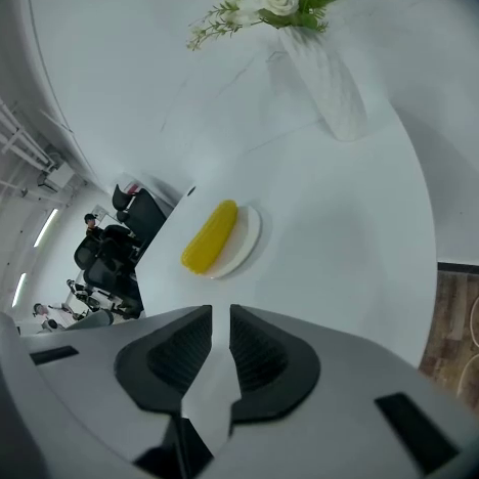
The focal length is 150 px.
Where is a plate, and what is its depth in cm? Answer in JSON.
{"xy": [245, 238], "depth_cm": 25.9}
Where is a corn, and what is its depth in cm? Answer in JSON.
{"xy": [210, 236], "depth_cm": 27.7}
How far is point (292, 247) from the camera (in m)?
0.19
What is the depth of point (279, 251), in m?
0.20
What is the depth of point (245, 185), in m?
0.39
